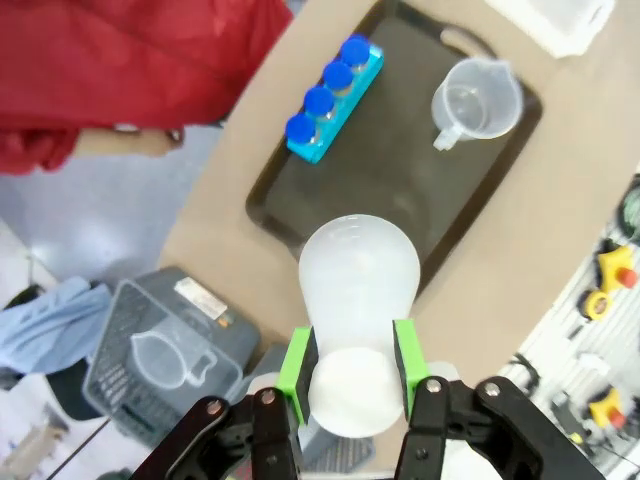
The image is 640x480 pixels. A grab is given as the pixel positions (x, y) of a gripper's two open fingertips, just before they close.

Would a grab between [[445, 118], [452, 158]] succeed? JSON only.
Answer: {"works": false, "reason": "finger_hits_object"}

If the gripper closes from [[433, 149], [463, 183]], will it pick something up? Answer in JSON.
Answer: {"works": false, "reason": "misses"}

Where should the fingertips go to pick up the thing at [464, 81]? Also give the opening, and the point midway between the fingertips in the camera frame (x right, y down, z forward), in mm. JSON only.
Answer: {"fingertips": [[469, 115], [475, 155]], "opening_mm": 49, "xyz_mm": [179, -132, 398]}

